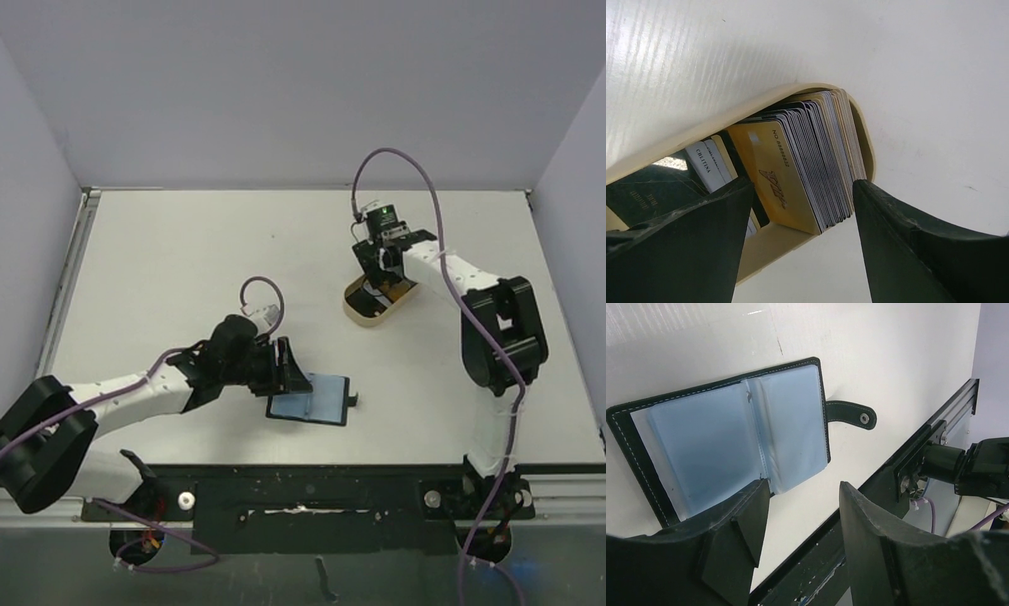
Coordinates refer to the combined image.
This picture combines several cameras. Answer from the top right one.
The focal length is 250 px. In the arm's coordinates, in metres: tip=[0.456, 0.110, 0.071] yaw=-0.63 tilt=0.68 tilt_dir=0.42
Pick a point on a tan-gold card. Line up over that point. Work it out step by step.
Tan-gold card: at (776, 180)
Going straight down, the gripper lands at: (801, 180)
Gap right in the picture ≈ -0.012 m
Gap up in the picture ≈ -0.004 m
Picture right, in the arm's axes = (cos(yaw), sin(yaw)) = (cos(-0.63), sin(-0.63)) = (0.808, -0.589)
Picture up, in the arm's axes = (-sin(yaw), cos(yaw)) = (0.589, 0.808)
Move = gap right × picture right + gap up × picture up = -0.012 × (0.808, -0.589) + (-0.004) × (0.589, 0.808) = (-0.012, 0.004) m
Target = tip + move = (0.456, 0.110) + (-0.012, 0.004) = (0.444, 0.114) m
Distance to move = √((-0.012)² + 0.004²) = 0.013 m
Already lined up (within 0.02 m)? 0.013 < 0.02, so yes
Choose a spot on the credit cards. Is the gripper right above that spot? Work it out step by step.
Credit cards: at (807, 165)
Going straight down, the gripper lands at: (801, 180)
Gap right in the picture ≈ 0.002 m
Gap up in the picture ≈ 0.011 m
Picture right, in the arm's axes = (cos(yaw), sin(yaw)) = (cos(-0.63), sin(-0.63)) = (0.808, -0.589)
Picture up, in the arm's axes = (-sin(yaw), cos(yaw)) = (0.589, 0.808)
Move = gap right × picture right + gap up × picture up = 0.002 × (0.808, -0.589) + 0.011 × (0.589, 0.808) = (0.008, 0.008) m
Target = tip + move = (0.456, 0.110) + (0.008, 0.008) = (0.464, 0.118) m
Distance to move = √(0.008² + 0.008²) = 0.011 m
Lined up (within 0.02 m)? 0.011 < 0.02, so yes
